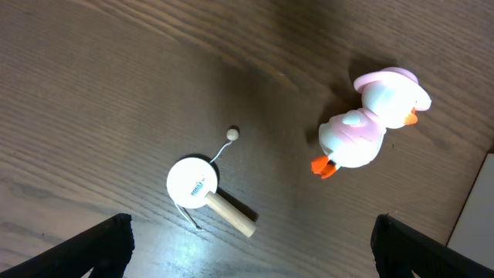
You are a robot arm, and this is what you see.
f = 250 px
Reading the scene left to right like a line of text, which comes first, the wooden handle or the pink-and-white toy?
Answer:
the wooden handle
If the wrist turned the camera toward the pink-and-white toy, would it be turning left or right?
Answer:
right
